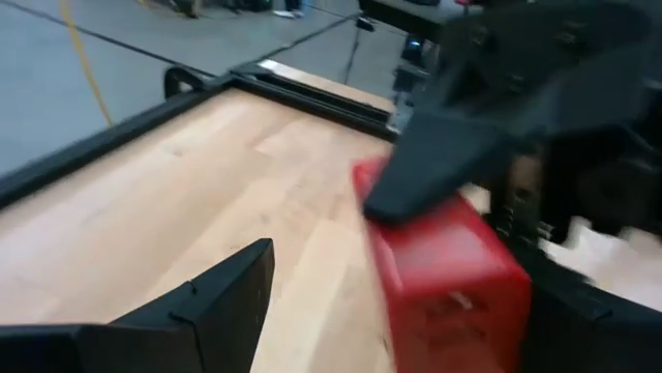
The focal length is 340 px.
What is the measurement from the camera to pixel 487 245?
6.8 cm

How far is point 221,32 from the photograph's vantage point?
3393mm

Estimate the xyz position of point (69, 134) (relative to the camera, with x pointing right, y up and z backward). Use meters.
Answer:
(-1.341, 0.283, -1.683)

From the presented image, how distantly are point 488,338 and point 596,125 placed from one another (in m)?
0.064

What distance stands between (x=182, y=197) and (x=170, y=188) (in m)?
0.021

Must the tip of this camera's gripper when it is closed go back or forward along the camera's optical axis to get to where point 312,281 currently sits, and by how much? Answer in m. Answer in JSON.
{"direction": "forward", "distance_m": 0.196}

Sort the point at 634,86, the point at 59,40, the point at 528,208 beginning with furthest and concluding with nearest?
the point at 59,40, the point at 528,208, the point at 634,86

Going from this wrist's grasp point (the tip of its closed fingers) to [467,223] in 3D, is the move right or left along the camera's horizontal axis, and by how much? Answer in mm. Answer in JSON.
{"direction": "right", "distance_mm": 19}

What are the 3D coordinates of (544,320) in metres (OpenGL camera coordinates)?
(0.044, -0.027, -0.070)

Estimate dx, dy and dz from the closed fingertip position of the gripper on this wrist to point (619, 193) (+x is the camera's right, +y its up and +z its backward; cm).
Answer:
(8.8, 1.8, -0.5)

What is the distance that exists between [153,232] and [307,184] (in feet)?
0.582

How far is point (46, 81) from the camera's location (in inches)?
79.52

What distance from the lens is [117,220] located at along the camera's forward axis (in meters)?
0.311

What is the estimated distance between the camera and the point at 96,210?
1.031 feet

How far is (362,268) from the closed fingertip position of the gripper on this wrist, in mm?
227

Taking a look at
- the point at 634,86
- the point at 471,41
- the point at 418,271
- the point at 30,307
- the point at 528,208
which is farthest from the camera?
the point at 30,307

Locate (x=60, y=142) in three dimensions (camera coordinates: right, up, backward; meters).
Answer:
(-1.337, 0.232, -1.621)

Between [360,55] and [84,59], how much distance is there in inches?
97.66

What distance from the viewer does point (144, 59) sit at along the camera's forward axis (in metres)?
2.554

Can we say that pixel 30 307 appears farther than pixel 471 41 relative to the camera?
Yes

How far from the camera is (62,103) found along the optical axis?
73.84 inches

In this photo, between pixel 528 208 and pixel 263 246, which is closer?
pixel 263 246

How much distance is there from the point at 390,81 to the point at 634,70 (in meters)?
3.306

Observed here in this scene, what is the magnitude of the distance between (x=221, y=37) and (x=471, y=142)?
12.175 feet

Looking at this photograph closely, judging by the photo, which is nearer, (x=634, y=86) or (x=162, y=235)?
(x=634, y=86)

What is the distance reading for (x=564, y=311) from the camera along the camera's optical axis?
0.211 ft

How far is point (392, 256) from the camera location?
0.067m
